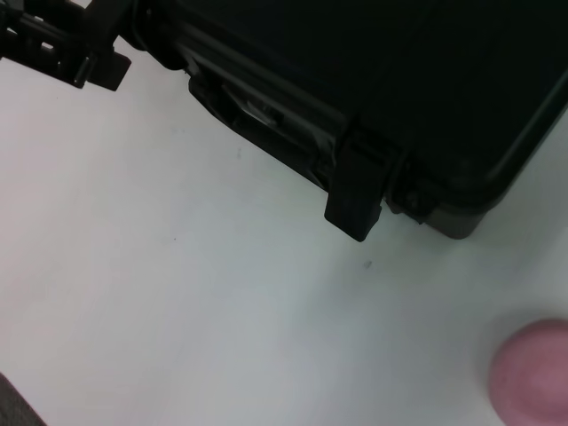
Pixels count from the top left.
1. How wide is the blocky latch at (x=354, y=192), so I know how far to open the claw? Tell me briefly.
Something like 0.024 meters.
